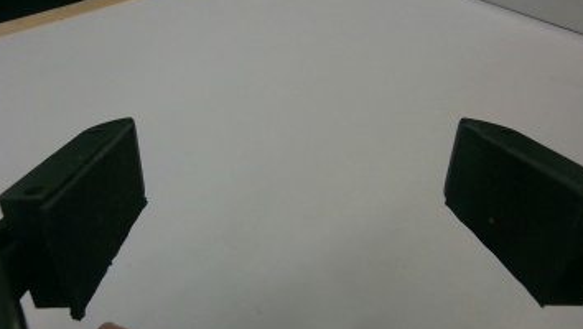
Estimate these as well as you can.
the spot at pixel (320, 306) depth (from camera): 16.3 cm
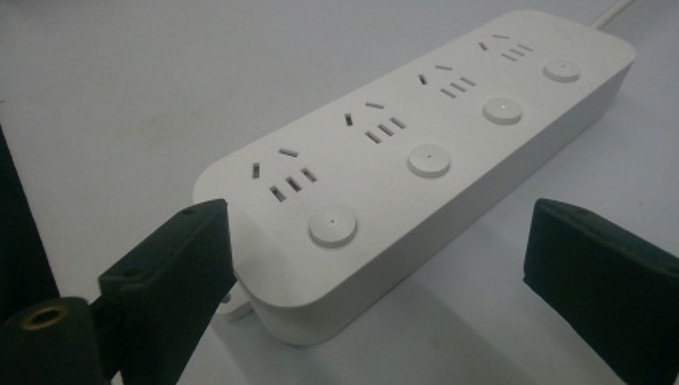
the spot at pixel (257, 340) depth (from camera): 11.8 cm
